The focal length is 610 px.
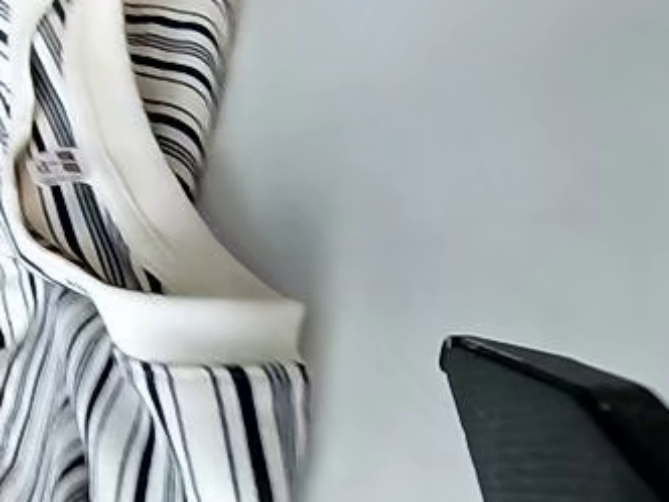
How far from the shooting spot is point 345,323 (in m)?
0.173

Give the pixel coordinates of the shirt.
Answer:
(113,414)

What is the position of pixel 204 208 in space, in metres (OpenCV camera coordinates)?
(-0.049, -0.016, 0.227)

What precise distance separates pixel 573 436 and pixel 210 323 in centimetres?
9.3

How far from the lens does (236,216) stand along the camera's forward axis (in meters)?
0.218

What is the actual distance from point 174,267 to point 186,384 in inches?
2.03

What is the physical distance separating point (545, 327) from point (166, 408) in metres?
0.088

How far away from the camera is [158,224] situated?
0.185m

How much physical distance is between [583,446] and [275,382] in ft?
0.289

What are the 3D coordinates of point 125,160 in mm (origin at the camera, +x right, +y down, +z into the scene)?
(-67, -30, 192)

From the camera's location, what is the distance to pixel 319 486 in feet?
0.489

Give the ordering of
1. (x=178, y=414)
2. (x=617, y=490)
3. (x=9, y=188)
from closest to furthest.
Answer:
(x=617, y=490) < (x=178, y=414) < (x=9, y=188)

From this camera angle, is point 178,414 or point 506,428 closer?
point 506,428

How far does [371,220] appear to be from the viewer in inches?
7.40

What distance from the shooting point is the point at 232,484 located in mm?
134

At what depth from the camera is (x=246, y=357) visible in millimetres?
147

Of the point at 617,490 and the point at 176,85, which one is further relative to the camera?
the point at 176,85

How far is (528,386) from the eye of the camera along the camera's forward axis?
79 mm
